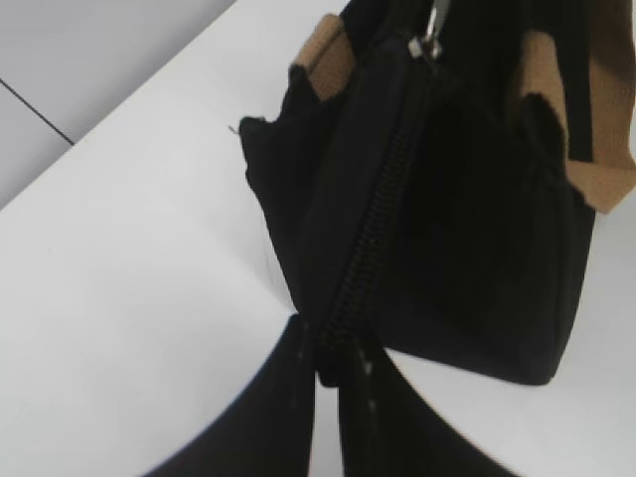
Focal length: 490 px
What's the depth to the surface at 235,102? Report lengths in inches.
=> 15.4in
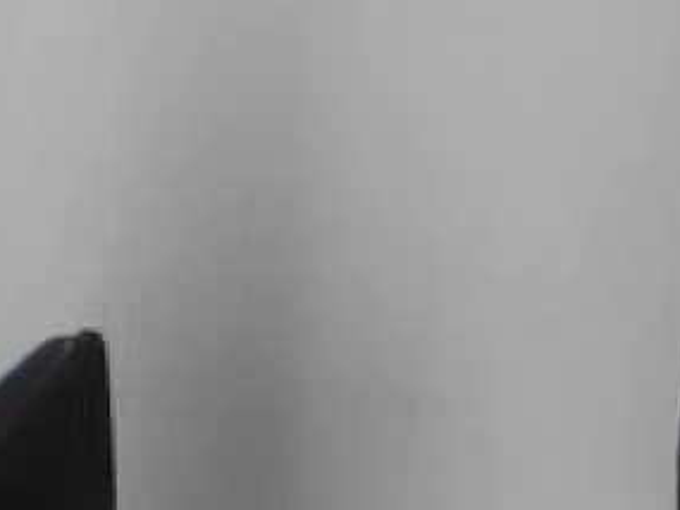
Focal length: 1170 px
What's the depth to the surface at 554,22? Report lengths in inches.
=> 16.2in
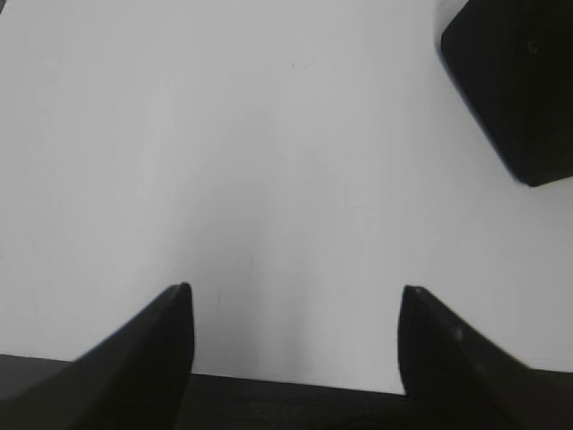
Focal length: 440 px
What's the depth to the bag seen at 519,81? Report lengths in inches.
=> 12.2in
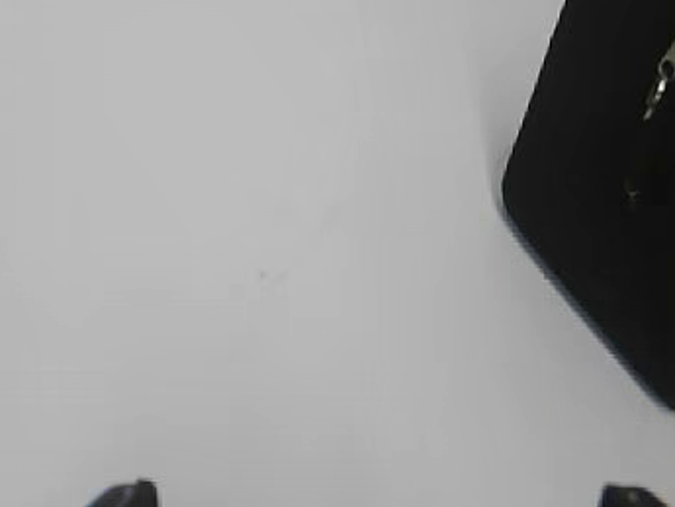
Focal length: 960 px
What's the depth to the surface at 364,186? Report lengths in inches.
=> 20.4in
